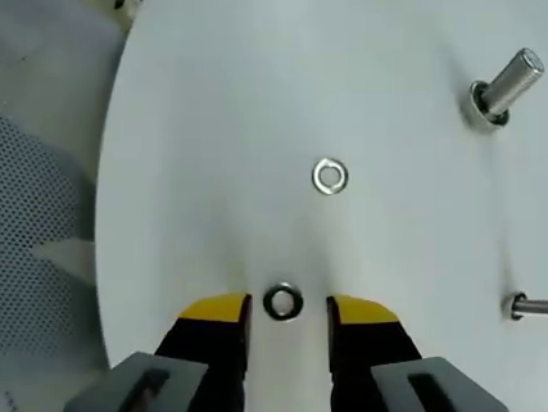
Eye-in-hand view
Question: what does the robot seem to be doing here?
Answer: picking up a small ring

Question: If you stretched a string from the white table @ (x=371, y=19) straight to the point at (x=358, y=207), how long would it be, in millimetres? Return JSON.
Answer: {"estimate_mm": 146}

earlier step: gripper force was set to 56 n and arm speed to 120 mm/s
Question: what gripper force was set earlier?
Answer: 56 n

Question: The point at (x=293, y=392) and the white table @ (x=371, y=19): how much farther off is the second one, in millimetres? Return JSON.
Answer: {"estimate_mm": 46}

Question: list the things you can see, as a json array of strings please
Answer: ["gripper fingers with yellow tips", "dark ring", "silver ring", "large bolt", "small bolt", "white surface"]

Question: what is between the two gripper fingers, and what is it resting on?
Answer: a small dark ring is between the fingers, resting on the white surface.

